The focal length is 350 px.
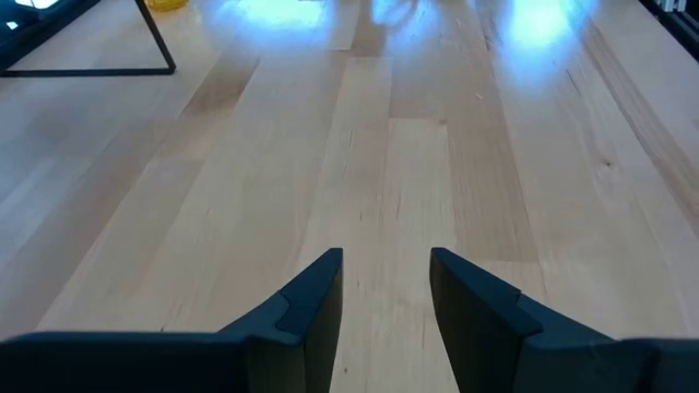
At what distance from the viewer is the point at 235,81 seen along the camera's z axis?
0.34m

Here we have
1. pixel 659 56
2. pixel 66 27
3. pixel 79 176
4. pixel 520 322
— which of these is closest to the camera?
pixel 520 322

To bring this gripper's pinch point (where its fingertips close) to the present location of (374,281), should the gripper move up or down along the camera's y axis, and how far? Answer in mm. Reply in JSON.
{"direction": "down", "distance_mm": 27}

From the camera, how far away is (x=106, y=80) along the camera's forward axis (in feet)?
1.17

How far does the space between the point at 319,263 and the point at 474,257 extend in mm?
141

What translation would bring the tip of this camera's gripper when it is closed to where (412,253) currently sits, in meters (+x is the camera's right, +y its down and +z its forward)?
(0.025, 0.013, 0.100)

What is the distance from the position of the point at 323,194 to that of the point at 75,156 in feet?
0.69

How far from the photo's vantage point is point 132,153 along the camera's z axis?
0.28m

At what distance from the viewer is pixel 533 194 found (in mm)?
233

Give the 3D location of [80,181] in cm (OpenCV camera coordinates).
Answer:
(-20.5, -1.4, 26.3)

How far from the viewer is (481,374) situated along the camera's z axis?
7.3 centimetres

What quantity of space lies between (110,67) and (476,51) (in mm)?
383

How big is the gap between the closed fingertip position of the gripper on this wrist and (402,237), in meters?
0.11

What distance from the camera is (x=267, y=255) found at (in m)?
0.21

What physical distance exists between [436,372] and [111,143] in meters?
0.30

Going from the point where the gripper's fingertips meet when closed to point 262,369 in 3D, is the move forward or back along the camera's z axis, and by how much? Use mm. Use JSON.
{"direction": "back", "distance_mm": 72}

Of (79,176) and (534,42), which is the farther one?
(534,42)

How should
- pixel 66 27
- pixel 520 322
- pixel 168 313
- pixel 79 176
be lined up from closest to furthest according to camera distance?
pixel 520 322, pixel 168 313, pixel 79 176, pixel 66 27

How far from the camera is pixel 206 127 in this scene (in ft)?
0.98

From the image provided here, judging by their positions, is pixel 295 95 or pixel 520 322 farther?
pixel 295 95

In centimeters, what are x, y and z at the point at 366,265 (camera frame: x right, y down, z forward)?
(0.8, 3.8, 20.6)

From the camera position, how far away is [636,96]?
29.4 cm

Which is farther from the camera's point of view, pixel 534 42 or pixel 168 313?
pixel 534 42

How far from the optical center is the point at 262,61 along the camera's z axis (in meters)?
0.36

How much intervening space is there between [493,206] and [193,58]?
337 millimetres

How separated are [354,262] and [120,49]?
0.39 metres

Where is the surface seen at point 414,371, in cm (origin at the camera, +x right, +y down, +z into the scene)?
(3.0, 8.2, 16.8)
